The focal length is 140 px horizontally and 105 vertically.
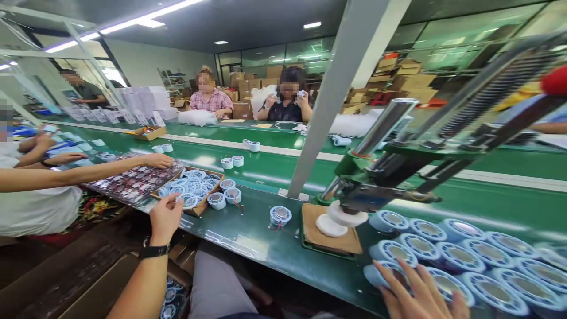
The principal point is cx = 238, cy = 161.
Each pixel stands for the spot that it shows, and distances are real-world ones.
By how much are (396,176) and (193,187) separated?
19.03 inches

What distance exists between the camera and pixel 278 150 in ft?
2.712

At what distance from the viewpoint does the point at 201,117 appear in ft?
4.393

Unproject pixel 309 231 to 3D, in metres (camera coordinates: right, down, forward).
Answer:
(0.184, 0.242, 0.361)

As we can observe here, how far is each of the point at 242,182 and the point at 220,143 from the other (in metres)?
0.417

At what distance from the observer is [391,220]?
358 mm

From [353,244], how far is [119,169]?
2.734ft

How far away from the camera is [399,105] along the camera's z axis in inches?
8.01

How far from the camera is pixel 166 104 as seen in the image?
1.619 m

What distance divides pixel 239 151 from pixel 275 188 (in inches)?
16.86

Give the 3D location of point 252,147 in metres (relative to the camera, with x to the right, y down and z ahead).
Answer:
(0.081, -0.097, 0.792)

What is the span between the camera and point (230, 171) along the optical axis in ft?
2.375

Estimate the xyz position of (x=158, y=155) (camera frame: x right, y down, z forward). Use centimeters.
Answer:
(-37.4, -3.0, 65.6)

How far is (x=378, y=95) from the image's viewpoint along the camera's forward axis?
3.431 m

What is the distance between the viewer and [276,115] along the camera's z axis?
1.250 meters

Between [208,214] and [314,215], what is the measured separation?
13.08 inches

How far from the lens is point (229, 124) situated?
132.7cm
